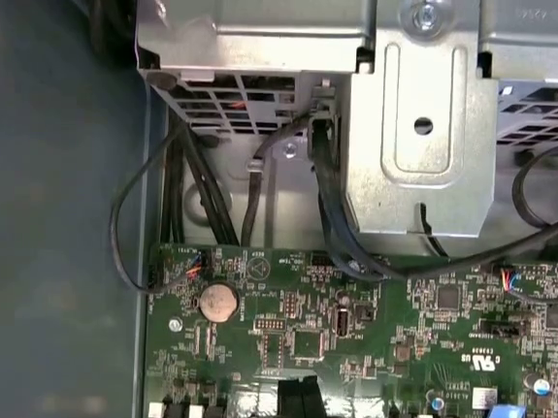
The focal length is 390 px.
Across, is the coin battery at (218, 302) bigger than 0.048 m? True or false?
False

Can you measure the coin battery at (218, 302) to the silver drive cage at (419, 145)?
Roughly 0.127 m

